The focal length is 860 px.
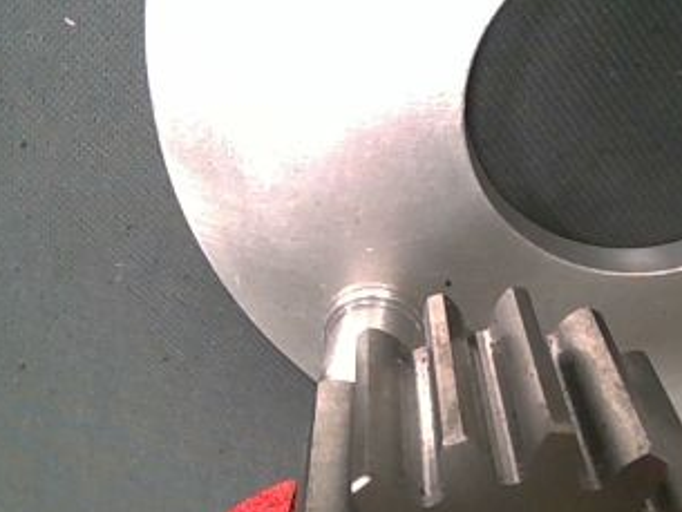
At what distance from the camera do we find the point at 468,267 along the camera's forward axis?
12.8 centimetres

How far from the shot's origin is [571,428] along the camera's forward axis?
70mm

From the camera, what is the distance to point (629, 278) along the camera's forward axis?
0.125 metres

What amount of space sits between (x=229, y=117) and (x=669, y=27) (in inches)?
2.40

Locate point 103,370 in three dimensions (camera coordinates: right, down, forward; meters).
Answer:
(-0.042, 0.021, 0.159)

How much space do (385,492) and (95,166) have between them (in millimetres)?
83

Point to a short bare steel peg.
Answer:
(365,320)

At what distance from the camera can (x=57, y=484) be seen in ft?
0.578

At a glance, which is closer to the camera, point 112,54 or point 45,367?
point 112,54

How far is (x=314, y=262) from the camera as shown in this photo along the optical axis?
13.1 centimetres

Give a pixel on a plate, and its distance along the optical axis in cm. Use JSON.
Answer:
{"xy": [327, 39], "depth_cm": 11.3}

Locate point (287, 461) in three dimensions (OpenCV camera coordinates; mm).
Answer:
(-10, 39, 166)

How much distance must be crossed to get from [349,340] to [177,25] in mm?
48

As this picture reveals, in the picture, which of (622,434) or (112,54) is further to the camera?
(112,54)

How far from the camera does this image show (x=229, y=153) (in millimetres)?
123

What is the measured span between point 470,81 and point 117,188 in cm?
5.8

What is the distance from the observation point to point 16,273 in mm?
149

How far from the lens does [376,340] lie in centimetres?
9.3
